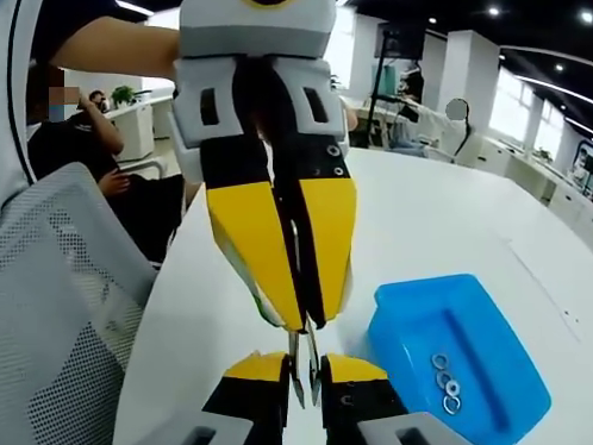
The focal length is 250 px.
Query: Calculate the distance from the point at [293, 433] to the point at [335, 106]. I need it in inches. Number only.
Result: 8.0
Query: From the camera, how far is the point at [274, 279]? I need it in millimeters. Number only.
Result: 72
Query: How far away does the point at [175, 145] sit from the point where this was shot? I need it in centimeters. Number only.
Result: 8.3
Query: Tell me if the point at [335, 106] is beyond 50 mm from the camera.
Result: Yes.
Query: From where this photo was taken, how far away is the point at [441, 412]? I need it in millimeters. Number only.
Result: 135
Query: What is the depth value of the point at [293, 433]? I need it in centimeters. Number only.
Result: 13.1
